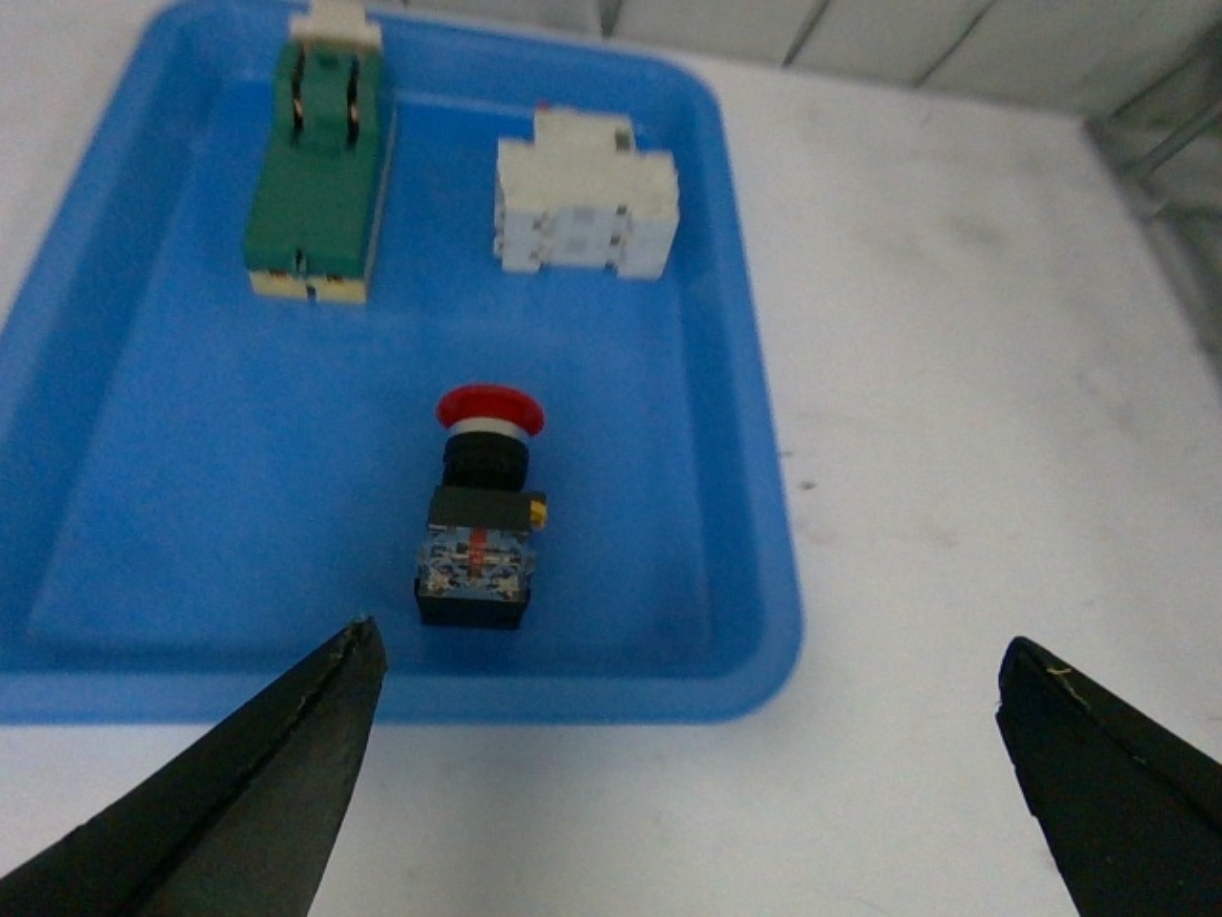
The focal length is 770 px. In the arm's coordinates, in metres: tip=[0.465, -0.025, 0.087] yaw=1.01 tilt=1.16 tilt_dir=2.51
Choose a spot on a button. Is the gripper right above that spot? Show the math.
Button: pixel (484, 516)
Going straight down, the gripper lands at: (532, 848)
Offset right in the image ~ -0.027 m
Offset up in the image ~ 0.087 m
Image right, in the arm's axes = (cos(yaw), sin(yaw)) = (cos(1.01), sin(1.01)) = (0.532, 0.847)
Image up, in the arm's axes = (-sin(yaw), cos(yaw)) = (-0.847, 0.532)
Move = offset right * image right + offset up * image up = -0.027 * (0.532, 0.847) + 0.087 * (-0.847, 0.532) = (-0.088, 0.023) m
New position = tip + move = (0.465, -0.025) + (-0.088, 0.023) = (0.377, -0.002) m
Length of the move = sqrt((-0.088)**2 + 0.023**2) = 0.091 m
Lined up (within 0.02 m)? 0.091 >= 0.02, so no
